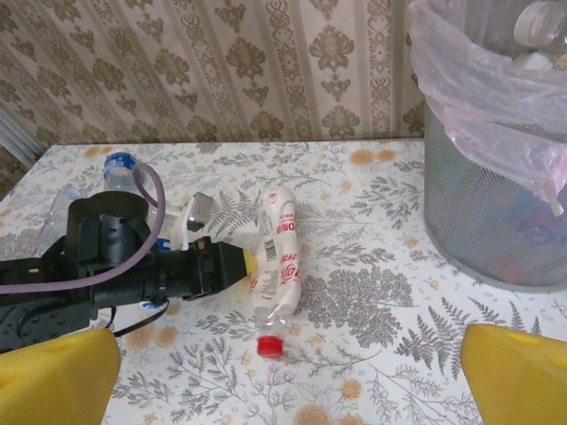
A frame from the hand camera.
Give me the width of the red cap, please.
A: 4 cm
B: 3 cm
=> B
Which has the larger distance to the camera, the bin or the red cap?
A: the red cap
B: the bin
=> A
